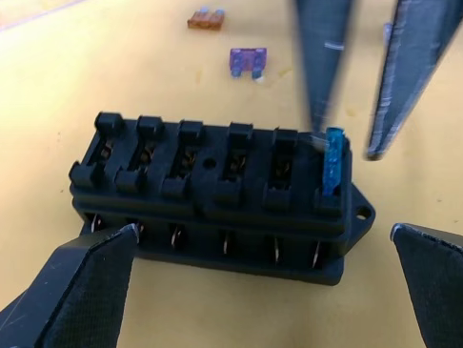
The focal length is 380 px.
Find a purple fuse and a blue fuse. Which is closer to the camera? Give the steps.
Purple fuse: pixel (248, 61), depth ≈ 18.7 cm
Blue fuse: pixel (332, 163), depth ≈ 11.0 cm
Comparison: 11.0 < 18.7
Closer: blue fuse
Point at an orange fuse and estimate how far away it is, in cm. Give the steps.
Pixel: (204, 19)
Endpoints: (190, 17), (223, 21)
Size in the image = √((223 - 190)² + (21 - 17)²) = 33 px
Actual size ≈ 2.0 cm
Distance = focal length × actual size / size in the image = 380 × 2.0 / 33 = 23.0 cm
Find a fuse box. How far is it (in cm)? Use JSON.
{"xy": [211, 203], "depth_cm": 11.8}
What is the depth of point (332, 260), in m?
0.125
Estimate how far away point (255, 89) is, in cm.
18.5
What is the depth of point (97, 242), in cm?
7.8
